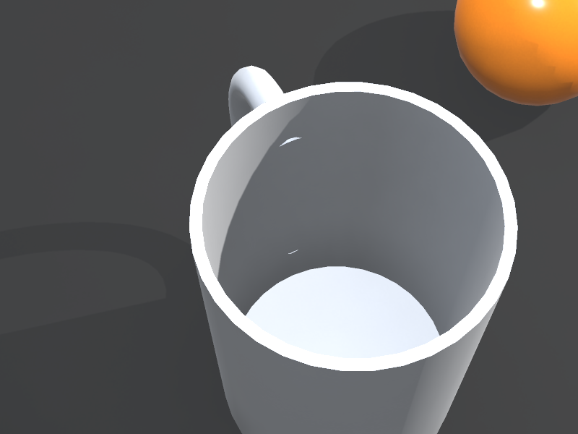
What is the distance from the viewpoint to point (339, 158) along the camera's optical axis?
0.273 m

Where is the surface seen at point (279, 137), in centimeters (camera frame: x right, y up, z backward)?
(-0.3, 2.1, -25.4)

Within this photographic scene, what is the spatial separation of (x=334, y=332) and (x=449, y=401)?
0.059 m

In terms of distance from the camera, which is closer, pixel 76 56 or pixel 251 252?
pixel 251 252

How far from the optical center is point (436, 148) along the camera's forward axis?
0.252 m

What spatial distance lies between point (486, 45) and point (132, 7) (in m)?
0.150

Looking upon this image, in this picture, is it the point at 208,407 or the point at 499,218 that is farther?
the point at 208,407

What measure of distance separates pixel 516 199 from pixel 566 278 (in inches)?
1.39

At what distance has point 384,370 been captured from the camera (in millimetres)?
210

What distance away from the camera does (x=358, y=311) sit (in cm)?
32.8

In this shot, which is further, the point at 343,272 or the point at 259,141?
the point at 343,272

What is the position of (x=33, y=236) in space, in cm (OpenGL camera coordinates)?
(-9.3, -0.7, -34.8)

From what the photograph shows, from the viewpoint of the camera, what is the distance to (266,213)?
0.285 meters

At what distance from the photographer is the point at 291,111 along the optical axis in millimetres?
247

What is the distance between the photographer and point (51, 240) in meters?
0.347

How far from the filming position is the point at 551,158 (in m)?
0.361

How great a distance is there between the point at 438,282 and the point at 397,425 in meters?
0.063

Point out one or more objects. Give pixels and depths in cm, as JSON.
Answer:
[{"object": "mug", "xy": [347, 256], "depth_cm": 32.9}]
